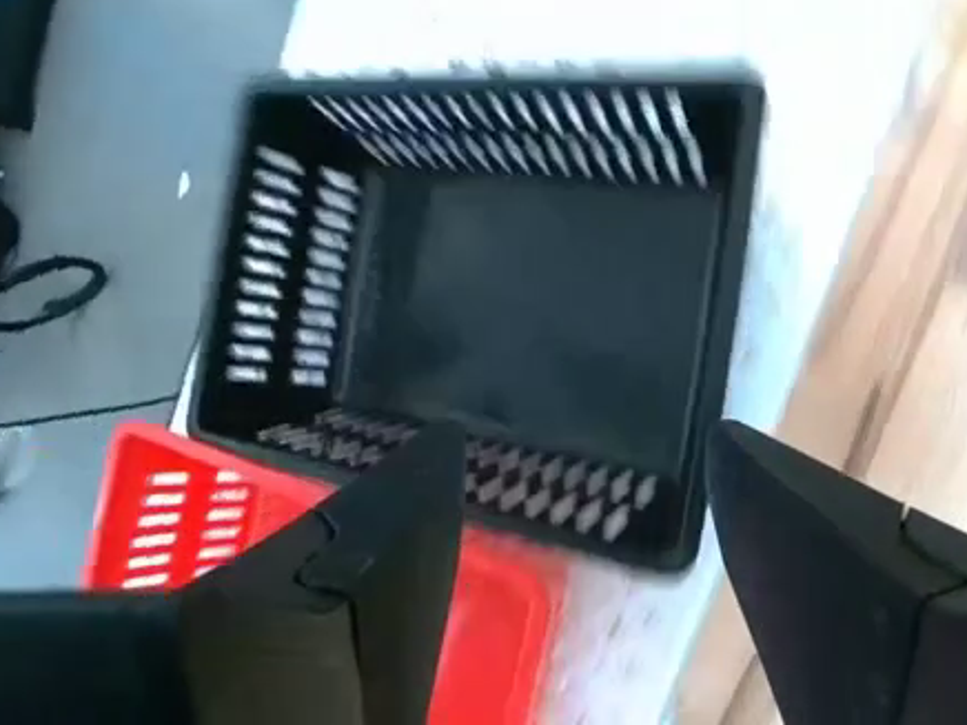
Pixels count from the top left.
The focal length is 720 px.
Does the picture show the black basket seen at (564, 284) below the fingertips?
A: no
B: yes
A: no
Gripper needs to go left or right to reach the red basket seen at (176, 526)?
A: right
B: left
B: left
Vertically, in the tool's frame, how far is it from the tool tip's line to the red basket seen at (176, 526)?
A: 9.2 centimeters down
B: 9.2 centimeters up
A: 9.2 centimeters down
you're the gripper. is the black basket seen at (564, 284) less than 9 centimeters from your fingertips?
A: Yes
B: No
B: No
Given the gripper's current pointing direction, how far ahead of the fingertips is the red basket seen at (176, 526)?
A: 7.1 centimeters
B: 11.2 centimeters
B: 11.2 centimeters
